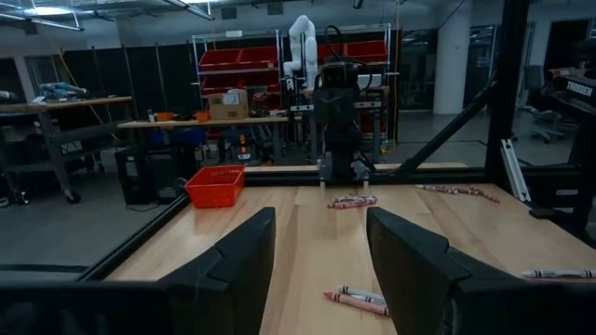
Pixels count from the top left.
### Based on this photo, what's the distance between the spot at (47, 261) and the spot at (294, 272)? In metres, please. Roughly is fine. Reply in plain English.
The straight-line distance between the spot at (47, 261) and the spot at (294, 272) is 2.3 metres.

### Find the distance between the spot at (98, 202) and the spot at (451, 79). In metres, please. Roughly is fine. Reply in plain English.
The distance from the spot at (98, 202) to the spot at (451, 79) is 4.8 metres.

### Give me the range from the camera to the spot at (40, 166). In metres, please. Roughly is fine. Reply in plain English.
From the look of it, the spot at (40, 166) is 2.9 metres from the camera.

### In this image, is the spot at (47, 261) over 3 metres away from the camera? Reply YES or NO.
NO

